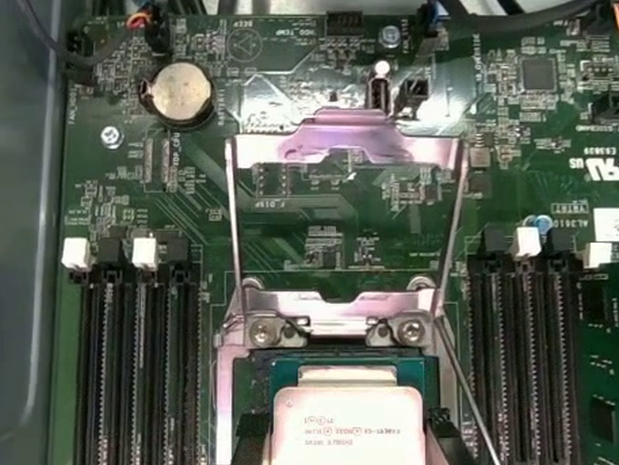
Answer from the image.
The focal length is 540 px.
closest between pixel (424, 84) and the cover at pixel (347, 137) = The cover at pixel (347, 137).
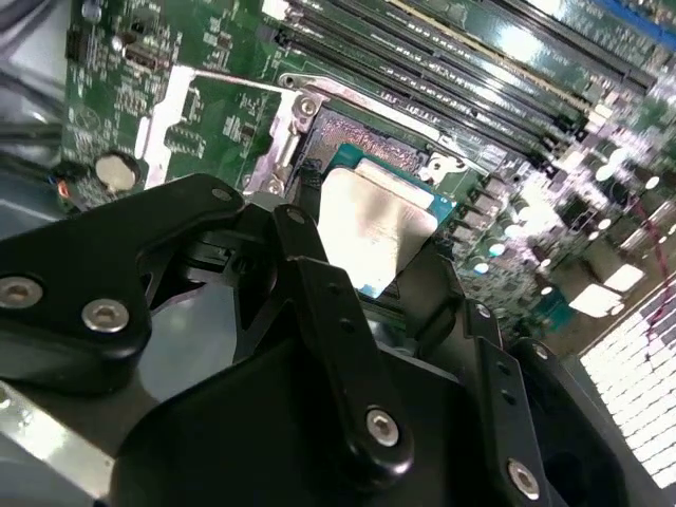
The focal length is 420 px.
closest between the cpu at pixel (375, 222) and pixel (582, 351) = The cpu at pixel (375, 222).
